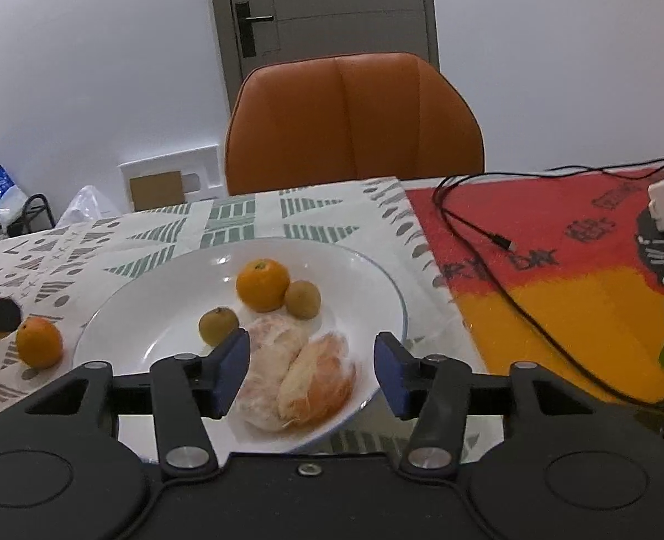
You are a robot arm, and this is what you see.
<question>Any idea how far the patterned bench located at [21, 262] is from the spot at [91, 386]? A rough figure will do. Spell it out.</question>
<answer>four hundred ninety-two millimetres</answer>
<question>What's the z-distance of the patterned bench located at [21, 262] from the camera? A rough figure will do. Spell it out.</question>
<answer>four hundred twenty-one millimetres</answer>
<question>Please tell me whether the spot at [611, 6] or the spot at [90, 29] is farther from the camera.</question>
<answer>the spot at [90, 29]</answer>
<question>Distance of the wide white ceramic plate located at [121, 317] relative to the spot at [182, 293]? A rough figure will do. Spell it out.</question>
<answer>fifty-three millimetres</answer>
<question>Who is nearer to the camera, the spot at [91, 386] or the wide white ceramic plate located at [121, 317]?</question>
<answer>the spot at [91, 386]</answer>
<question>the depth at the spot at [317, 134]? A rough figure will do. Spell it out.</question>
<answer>seven hundred twenty-five millimetres</answer>
